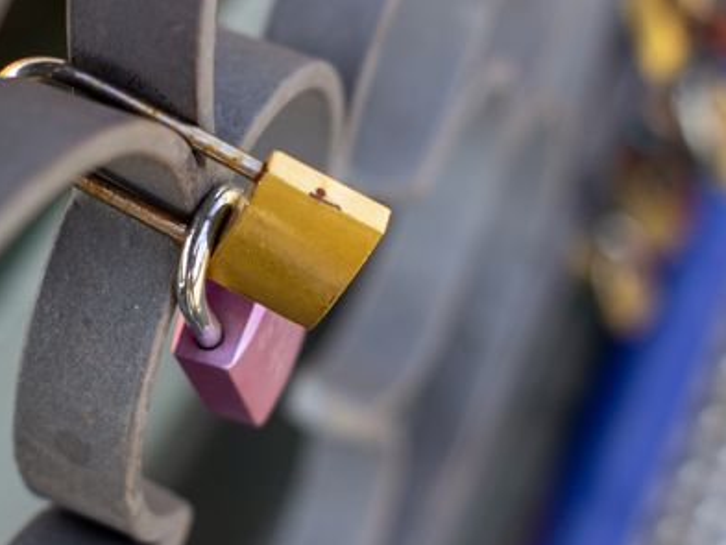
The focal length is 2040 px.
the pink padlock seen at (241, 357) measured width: 2.5 centimeters.
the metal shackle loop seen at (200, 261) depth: 37.2 centimeters.
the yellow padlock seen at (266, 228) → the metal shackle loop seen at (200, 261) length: 1.5 centimeters.
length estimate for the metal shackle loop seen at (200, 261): 2.9 centimeters.
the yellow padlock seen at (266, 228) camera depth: 36.6 centimeters.
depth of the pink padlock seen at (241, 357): 40.6 centimeters.
